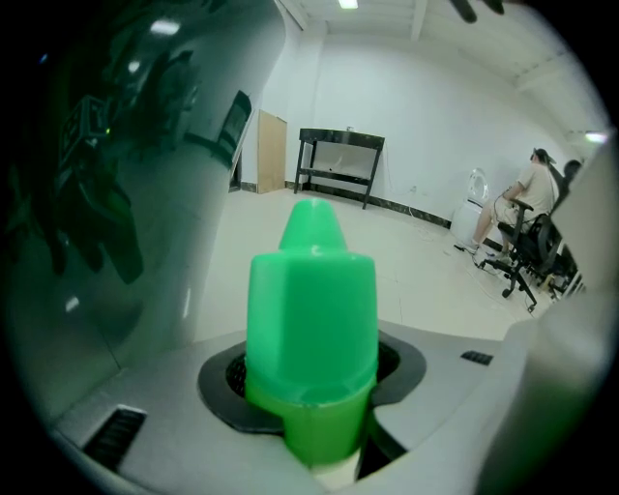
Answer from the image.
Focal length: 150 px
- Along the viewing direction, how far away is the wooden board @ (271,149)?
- 5.2 ft
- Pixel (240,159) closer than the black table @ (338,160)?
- Yes
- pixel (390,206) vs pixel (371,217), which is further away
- Pixel (390,206)
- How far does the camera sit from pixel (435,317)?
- 1.5 ft
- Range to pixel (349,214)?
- 4.6 ft
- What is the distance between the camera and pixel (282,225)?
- 3.2 ft
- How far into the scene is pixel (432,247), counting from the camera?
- 3.3 ft
